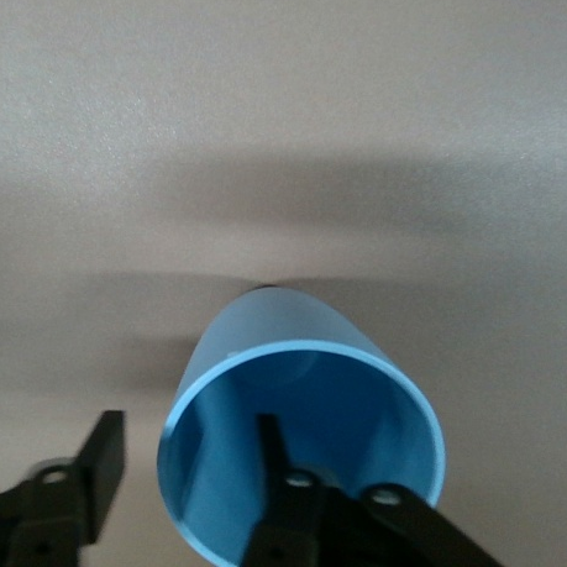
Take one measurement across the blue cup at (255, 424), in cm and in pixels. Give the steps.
Physical span ~ 6.8 cm
Edges: (158, 454), (406, 378)
Span in the image = sqrt((406 - 158)**2 + (454 - 378)**2) = 259 px
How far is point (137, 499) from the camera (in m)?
0.257
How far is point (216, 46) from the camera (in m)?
0.205
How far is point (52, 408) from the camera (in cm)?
24.6
